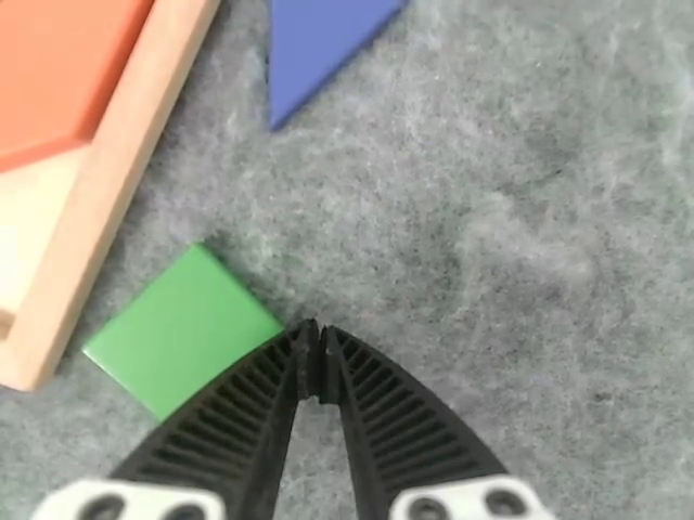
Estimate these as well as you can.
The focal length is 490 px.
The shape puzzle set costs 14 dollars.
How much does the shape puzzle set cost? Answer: 14 dollars
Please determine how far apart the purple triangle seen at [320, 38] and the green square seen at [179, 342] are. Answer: about 78 mm
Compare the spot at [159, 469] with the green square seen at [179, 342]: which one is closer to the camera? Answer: the spot at [159, 469]
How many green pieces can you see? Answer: One
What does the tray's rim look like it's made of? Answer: Light-coloured wood
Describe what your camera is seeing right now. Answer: My black gripper fingers are over a mottled grey surface with a green square piece, a blue pointed piece, and part of a light wooden tray holding an orange piece.
